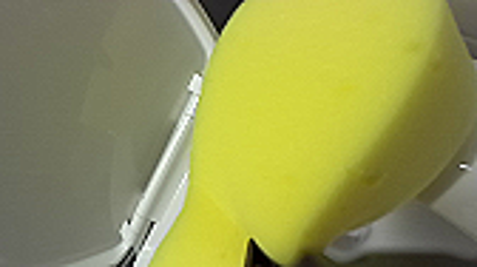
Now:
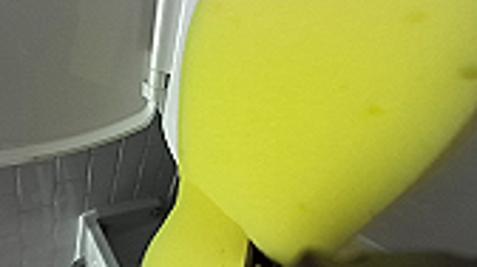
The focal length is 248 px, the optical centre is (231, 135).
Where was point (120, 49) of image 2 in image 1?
[113, 189]
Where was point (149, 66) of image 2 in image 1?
[138, 205]
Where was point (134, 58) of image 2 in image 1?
[125, 197]
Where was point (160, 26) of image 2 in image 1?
[161, 176]
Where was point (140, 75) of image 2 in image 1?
[126, 213]
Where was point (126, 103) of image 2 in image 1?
[102, 240]
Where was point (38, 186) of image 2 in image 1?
out of view
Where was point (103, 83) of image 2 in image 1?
[83, 221]
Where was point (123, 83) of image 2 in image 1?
[105, 221]
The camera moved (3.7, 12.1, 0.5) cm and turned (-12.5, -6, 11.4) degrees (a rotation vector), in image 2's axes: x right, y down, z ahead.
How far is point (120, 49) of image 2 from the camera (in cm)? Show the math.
Match in image 1: (113, 189)
Lens distortion: small
Without the rotation = (113, 189) rotated by (12.5, 6, -11.4) degrees = (153, 151)
Shift in y = 151 - 49 = 102 px
Pixels from centre = 151 - 135 = 16 px
Depth = (focal length × move down - pixels from centre × move ahead) / shift = (248 × 12.1 - 16 × 0.5) / 102 = (3000.8 - 8) / 102 = 2992.8 / 102 = 29.3 cm
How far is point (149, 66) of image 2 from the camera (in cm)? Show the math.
Match in image 1: (138, 205)
Lens distortion: small
Without the rotation = (138, 205) rotated by (12.5, 6, -11.4) degrees = (179, 161)
Shift in y = 161 - 66 = 95 px
Pixels from centre = 161 - 135 = 26 px
Depth = (focal length × move down - pixels from centre × move ahead) / shift = (248 × 12.1 - 26 × 0.5) / 95 = (3000.8 - 13) / 95 = 2987.8 / 95 = 31.5 cm
